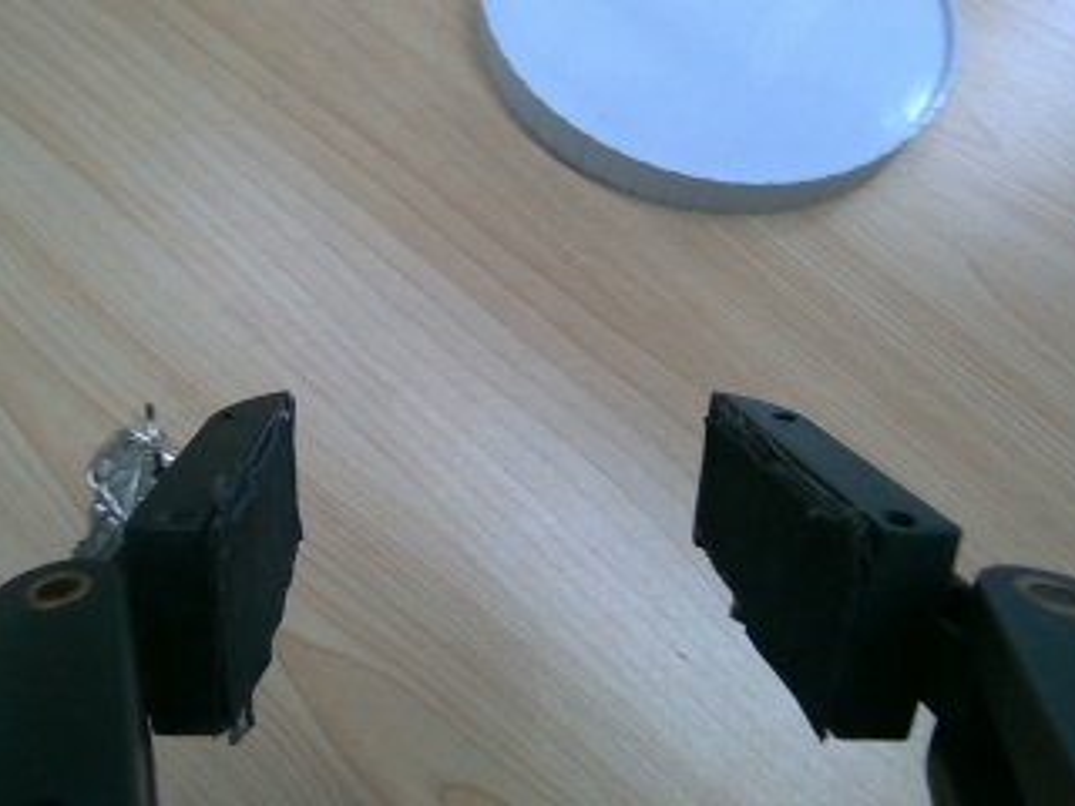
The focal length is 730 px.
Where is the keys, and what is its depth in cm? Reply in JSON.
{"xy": [125, 471], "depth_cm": 20.6}
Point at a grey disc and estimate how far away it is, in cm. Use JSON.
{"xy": [737, 102], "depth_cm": 24.2}
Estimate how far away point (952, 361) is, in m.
0.225
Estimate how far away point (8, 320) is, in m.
0.222
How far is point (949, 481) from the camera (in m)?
0.211
